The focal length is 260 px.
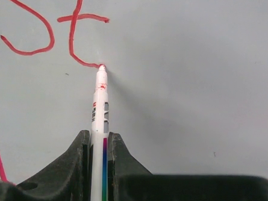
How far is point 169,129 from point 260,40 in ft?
0.361

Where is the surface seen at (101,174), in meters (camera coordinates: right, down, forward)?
(-0.015, 0.034, 0.117)

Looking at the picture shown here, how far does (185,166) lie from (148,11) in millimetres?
204

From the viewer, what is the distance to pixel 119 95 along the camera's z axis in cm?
21.9

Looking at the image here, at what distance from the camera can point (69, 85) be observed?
0.203 metres

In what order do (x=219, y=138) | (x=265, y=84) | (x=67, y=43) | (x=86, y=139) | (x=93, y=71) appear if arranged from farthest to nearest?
(x=219, y=138) > (x=265, y=84) > (x=93, y=71) > (x=67, y=43) > (x=86, y=139)

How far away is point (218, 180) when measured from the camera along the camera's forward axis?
0.036m

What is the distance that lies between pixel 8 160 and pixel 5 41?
139 mm

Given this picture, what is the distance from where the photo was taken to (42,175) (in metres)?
0.086

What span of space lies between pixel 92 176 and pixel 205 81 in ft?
0.465

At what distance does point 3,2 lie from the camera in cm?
15.1

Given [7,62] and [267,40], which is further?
[267,40]

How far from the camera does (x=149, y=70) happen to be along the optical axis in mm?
206

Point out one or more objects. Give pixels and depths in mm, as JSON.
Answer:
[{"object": "white marker", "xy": [99, 106], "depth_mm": 154}, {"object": "board", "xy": [214, 54], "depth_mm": 205}]

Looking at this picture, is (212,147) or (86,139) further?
(212,147)

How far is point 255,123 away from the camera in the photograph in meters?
0.276

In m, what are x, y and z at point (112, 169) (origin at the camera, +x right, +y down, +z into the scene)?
(-0.008, 0.025, 0.093)

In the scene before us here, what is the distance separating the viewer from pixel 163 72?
0.210 metres
